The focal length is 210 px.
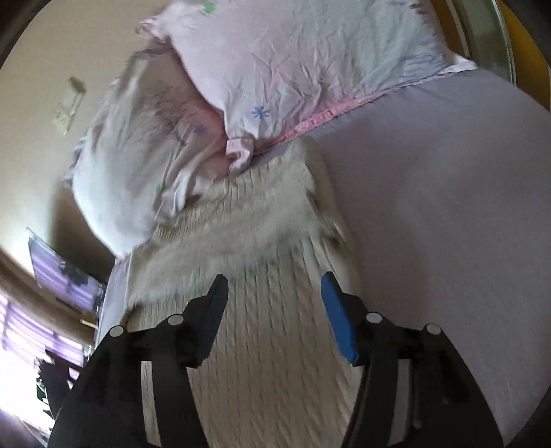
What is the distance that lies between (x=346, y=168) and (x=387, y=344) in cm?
20.1

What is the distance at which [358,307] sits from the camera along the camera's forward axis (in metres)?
0.085

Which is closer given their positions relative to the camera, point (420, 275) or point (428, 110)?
point (420, 275)

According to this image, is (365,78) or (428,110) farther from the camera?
(365,78)

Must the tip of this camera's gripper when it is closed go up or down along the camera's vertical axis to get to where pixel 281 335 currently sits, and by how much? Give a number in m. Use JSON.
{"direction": "down", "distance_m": 0.054}

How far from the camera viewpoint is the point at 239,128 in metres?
0.319

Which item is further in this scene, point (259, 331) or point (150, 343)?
point (259, 331)

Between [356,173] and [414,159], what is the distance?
0.066 m

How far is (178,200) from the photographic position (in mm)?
393

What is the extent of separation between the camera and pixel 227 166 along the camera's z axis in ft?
1.216

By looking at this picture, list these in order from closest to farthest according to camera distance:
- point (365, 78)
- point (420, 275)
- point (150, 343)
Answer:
1. point (150, 343)
2. point (420, 275)
3. point (365, 78)

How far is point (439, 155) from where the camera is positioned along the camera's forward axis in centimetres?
15.4

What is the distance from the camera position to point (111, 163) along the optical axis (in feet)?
1.077

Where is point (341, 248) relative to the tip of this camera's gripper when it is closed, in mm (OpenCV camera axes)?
(53, -17, 36)

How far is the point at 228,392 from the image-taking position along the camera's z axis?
147mm

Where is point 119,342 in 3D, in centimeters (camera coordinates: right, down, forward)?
(-6.0, 4.5, 5.6)

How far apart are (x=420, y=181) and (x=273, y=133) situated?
240mm

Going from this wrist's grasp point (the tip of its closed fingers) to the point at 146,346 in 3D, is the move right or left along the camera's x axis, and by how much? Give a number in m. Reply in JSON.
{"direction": "left", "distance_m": 0.051}

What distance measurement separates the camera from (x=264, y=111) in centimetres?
28.6

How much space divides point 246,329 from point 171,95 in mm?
383

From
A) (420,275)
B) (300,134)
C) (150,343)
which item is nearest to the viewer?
(150,343)

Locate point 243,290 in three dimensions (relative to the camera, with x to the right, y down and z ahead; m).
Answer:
(-0.031, 0.067, 0.207)

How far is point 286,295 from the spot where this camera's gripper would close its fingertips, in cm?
5.4

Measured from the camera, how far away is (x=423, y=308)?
4.31 inches

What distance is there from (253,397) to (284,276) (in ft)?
0.378

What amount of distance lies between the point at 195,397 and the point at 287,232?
207 mm

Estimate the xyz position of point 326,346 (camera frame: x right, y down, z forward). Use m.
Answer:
(0.038, 0.087, 0.132)
